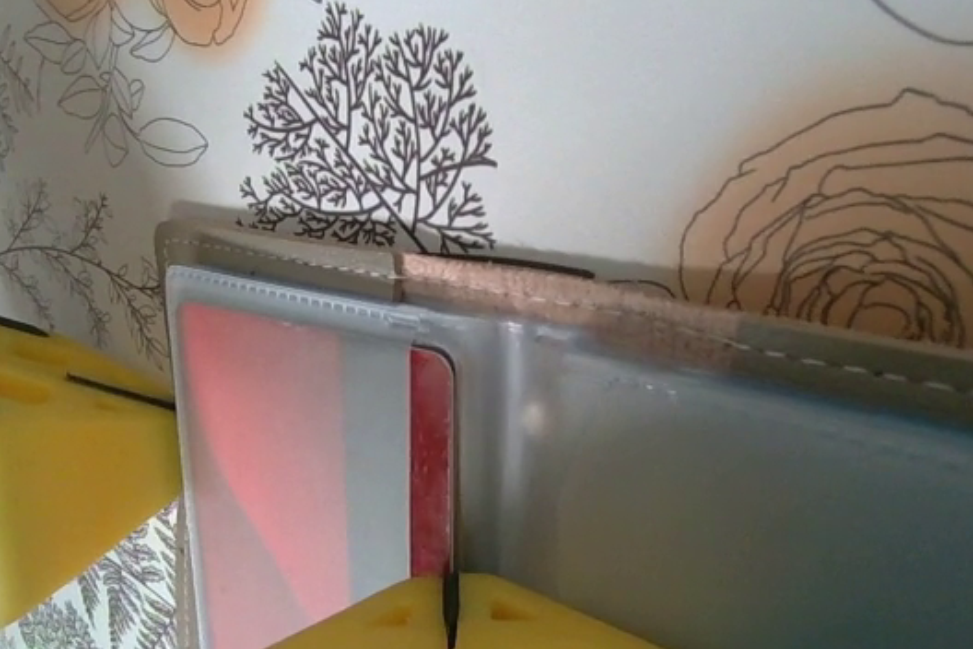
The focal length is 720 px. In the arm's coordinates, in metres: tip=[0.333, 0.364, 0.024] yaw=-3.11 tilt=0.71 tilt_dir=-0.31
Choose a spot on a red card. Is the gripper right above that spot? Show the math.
Red card: at (432, 450)
Going straight down, the gripper lands at: (490, 581)
Gap right in the picture ≈ -0.003 m
Gap up in the picture ≈ 0.022 m
Picture right, in the arm's axes = (cos(yaw), sin(yaw)) = (cos(-3.11), sin(-3.11)) = (-1.000, -0.032)
Picture up, in the arm's axes = (-sin(yaw), cos(yaw)) = (0.032, -1.000)
Move = gap right · picture right + gap up · picture up = -0.003 · (-1.000, -0.032) + 0.022 · (0.032, -1.000) = (0.004, -0.022) m
Target = tip + move = (0.333, 0.364) + (0.004, -0.022) = (0.337, 0.342) m
Distance to move = √(0.004² + (-0.022)²) = 0.022 m
Lined up (within 0.02 m)? 0.022 ≥ 0.02, so no
